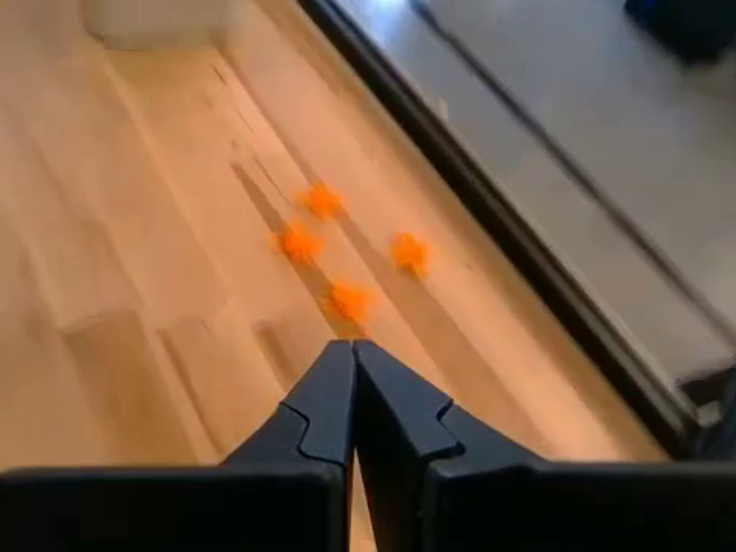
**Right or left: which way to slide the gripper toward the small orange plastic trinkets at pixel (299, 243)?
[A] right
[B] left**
[B] left

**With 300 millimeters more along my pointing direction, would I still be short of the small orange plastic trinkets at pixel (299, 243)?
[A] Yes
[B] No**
[B] No

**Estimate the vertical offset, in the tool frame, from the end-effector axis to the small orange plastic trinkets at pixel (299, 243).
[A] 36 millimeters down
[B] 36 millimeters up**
[A] 36 millimeters down

